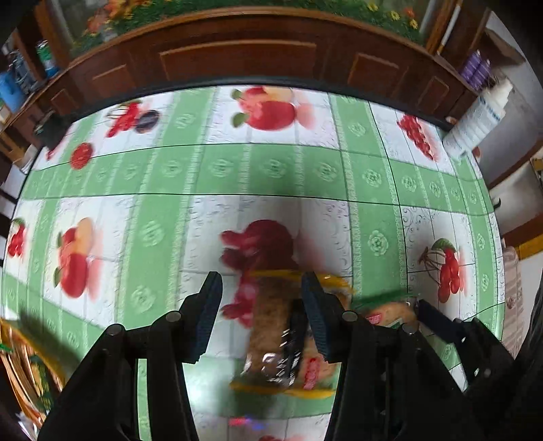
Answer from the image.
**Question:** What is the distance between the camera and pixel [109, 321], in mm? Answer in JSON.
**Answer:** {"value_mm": 137}

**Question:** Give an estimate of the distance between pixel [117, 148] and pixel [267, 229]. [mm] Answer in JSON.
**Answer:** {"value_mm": 208}

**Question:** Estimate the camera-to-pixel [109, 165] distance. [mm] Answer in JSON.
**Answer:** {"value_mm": 193}

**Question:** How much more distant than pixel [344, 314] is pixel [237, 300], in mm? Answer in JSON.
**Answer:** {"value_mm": 75}

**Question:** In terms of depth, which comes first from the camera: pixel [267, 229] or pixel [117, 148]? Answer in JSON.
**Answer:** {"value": "pixel [267, 229]"}

